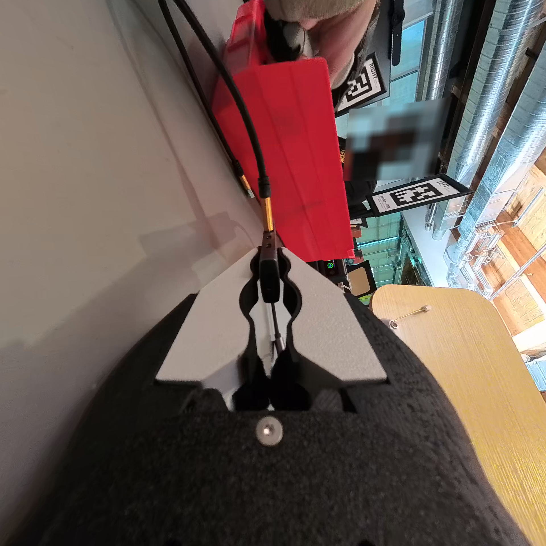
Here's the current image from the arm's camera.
Question: Point x=129, y=492 vs point x=481, y=60: is the first one nearer the camera? Return a boolean.
Answer: True

Question: Point x=158, y=326 vs point x=437, y=414: is the first one nearer the camera? Return a boolean.
Answer: False

Question: Point x=354, y=281 vs point x=312, y=418: is the first one nearer the camera? Return a boolean.
Answer: False

Question: What's the depth to point x=225, y=497 (cm)?
Answer: 4.1 centimetres

Question: What's the as-the-crow-flies distance from point x=354, y=281 to point x=437, y=414 (cm)?
Answer: 294.6 centimetres

Question: I want to know how far point x=481, y=60 is from point x=312, y=418. (Unit: cm)
Answer: 440.2 centimetres

